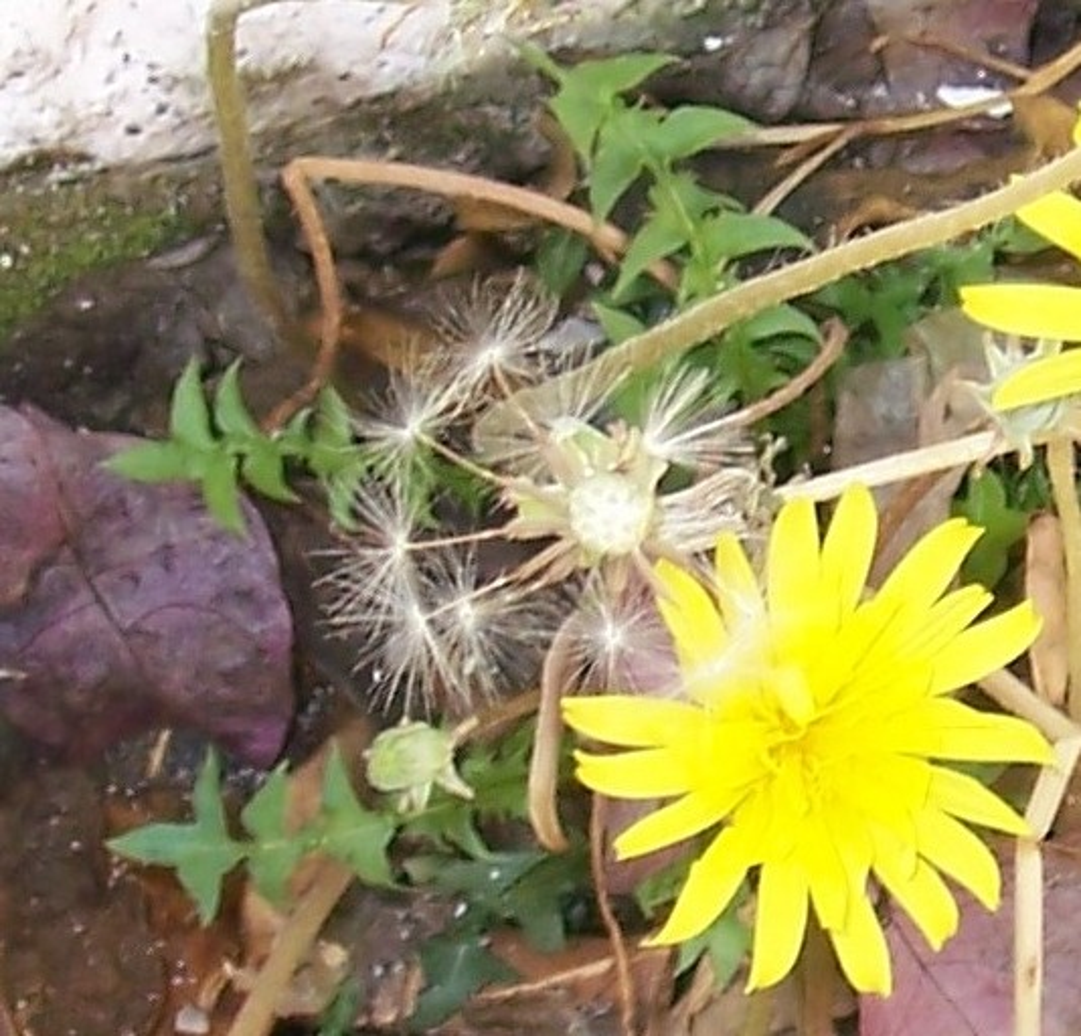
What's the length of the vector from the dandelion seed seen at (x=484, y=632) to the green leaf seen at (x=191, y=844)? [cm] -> 2.7 cm.
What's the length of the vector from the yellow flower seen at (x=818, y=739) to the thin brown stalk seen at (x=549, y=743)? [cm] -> 2.4 cm.
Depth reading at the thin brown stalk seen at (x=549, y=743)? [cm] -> 24.3 cm.
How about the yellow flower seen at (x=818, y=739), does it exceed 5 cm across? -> No.
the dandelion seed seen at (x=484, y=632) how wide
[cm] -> 1.1 cm.
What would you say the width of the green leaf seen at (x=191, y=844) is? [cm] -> 1.2 cm.
